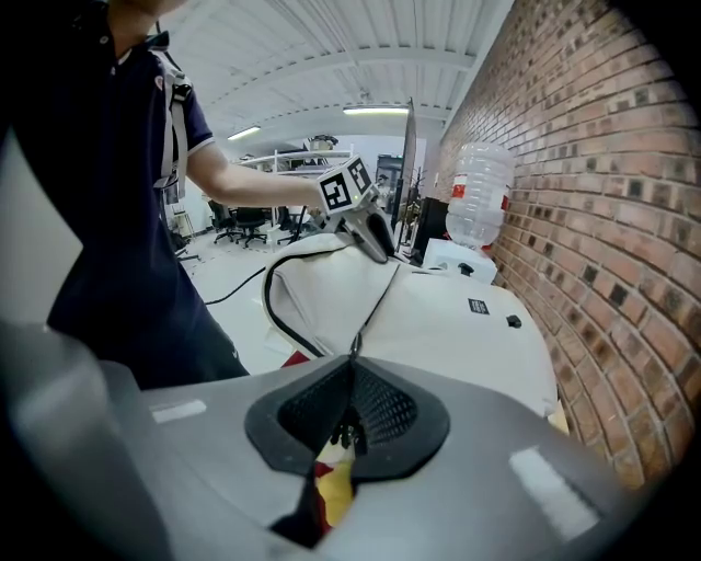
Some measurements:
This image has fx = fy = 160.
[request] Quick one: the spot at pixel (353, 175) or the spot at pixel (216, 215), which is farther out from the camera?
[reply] spot at pixel (216, 215)
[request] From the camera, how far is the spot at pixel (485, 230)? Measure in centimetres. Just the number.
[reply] 56.1
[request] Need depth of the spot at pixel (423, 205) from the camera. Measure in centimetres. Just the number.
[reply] 112.3
